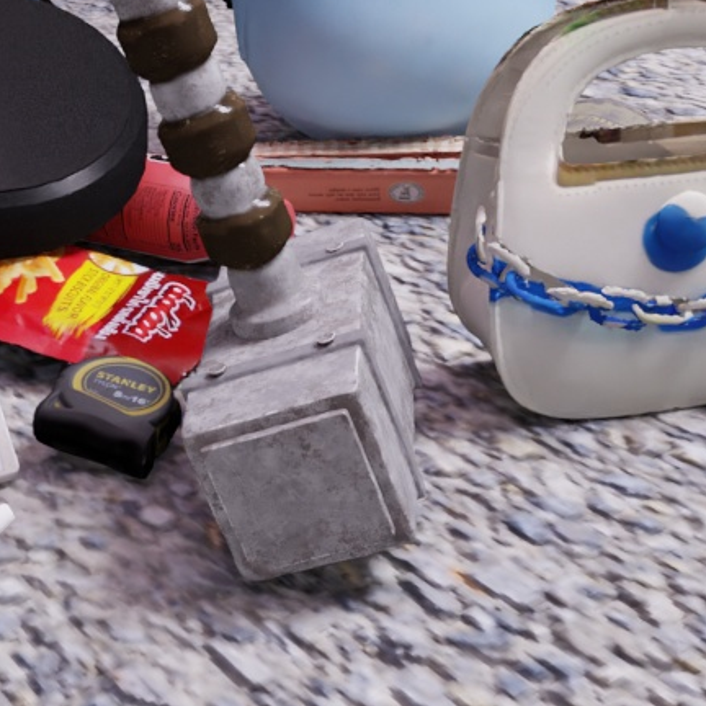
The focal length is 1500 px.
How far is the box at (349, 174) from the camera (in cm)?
96.0
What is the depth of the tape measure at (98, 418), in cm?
71.3
